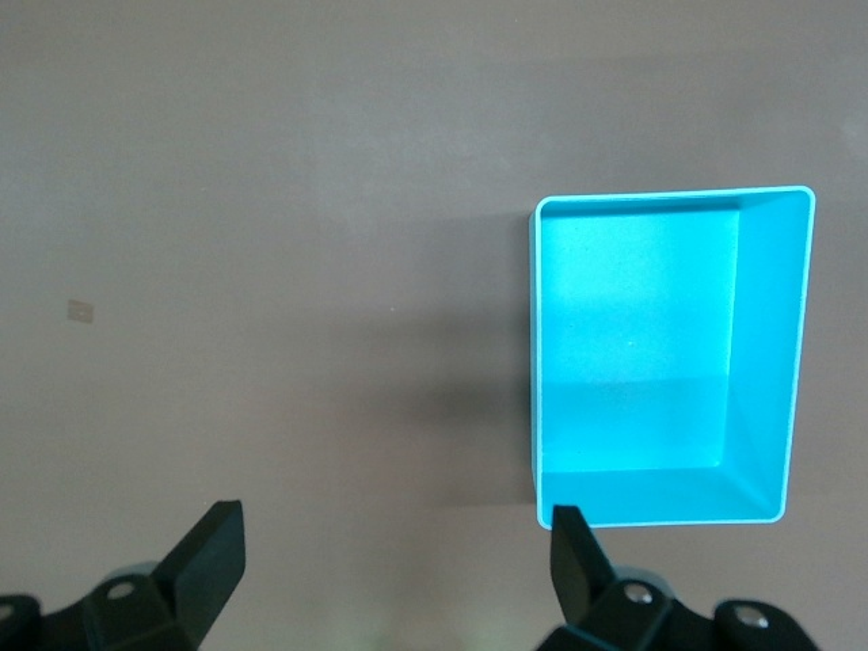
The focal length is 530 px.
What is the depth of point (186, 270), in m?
0.573
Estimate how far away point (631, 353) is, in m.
0.579
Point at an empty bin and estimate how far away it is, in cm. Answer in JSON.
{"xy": [768, 351], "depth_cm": 51.6}
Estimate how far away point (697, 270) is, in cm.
55.9
